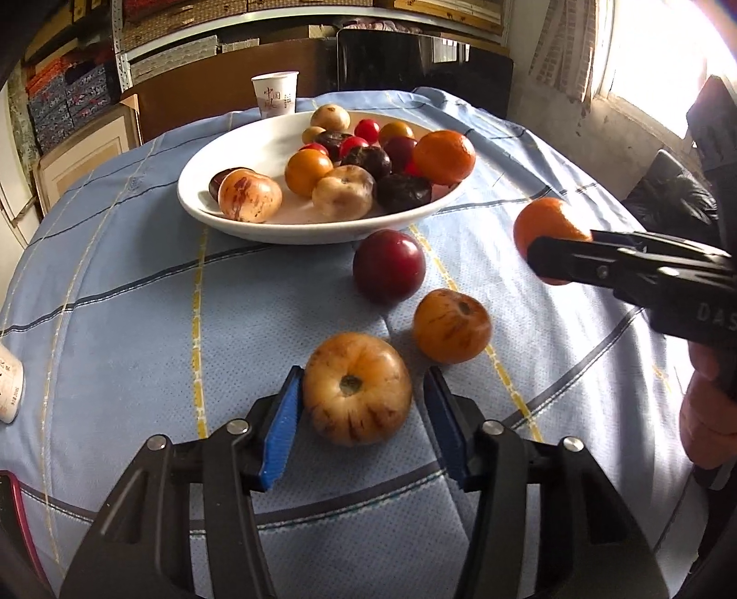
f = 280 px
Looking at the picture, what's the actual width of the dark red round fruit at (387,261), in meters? about 0.038 meters
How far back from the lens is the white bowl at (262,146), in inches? about 10.7 inches
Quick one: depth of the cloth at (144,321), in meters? about 0.145 meters
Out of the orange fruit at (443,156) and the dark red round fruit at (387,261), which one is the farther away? the orange fruit
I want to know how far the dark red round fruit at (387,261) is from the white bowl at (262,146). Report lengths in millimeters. about 240 millimeters
